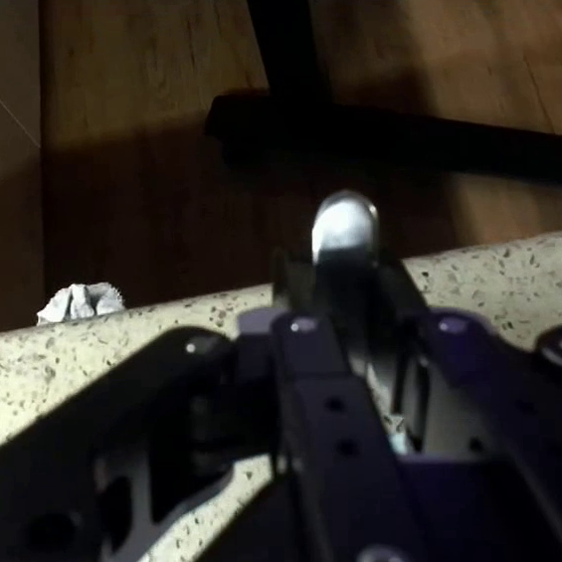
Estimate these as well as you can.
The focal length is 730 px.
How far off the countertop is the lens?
About 0.279 m
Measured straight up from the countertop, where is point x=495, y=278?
About 0.000 m
